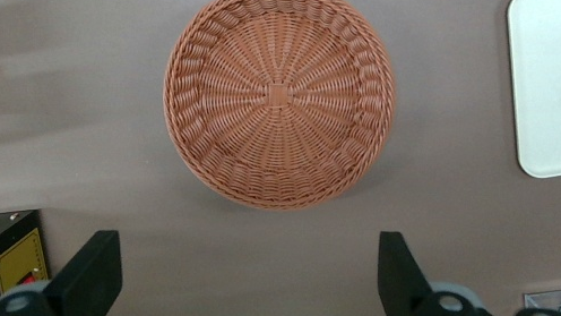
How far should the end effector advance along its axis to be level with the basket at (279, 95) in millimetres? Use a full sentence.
For the fingertips to be even with the basket, the arm must advance 440 mm.
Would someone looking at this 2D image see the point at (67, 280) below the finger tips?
Yes.
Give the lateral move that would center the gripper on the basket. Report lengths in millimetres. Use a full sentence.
Taken left-right from the claw, the basket is located 7 mm to the right.
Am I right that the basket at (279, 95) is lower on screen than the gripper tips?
No.
